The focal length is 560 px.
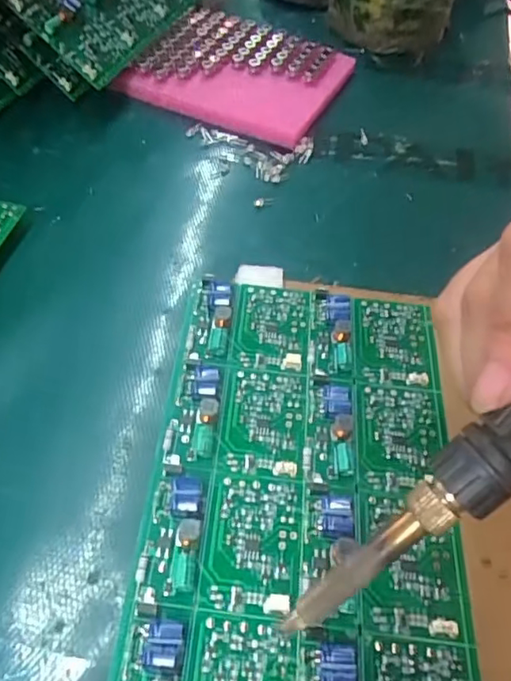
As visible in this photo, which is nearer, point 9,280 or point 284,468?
point 284,468

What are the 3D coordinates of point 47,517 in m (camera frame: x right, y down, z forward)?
(-0.074, 0.063, 0.198)

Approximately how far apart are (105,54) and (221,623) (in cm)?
31.4

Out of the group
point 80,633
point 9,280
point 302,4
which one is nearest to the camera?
point 80,633

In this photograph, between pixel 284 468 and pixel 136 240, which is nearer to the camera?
pixel 284 468

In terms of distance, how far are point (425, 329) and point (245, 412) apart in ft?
0.300

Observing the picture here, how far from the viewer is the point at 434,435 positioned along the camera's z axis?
219 millimetres

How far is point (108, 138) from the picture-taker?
1.068ft

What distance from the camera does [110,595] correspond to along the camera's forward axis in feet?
0.602

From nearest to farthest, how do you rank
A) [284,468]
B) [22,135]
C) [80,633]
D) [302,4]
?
[80,633] → [284,468] → [22,135] → [302,4]

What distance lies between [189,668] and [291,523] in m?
0.055

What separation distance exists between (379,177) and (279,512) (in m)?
0.216

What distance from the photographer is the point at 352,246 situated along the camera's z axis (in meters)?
0.299

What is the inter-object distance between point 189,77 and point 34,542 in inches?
11.18

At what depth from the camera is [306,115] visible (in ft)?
1.129

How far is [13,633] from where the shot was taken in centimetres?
17.4

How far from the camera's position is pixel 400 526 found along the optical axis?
153 mm

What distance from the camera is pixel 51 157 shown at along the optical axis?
0.313 metres

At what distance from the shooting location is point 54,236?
279mm

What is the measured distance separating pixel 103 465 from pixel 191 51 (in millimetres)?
275

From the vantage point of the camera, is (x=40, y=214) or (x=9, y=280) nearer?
(x=9, y=280)

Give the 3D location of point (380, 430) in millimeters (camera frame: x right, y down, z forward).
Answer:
(48, 34, 217)

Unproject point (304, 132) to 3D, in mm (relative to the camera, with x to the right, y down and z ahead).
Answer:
(30, -126, 343)
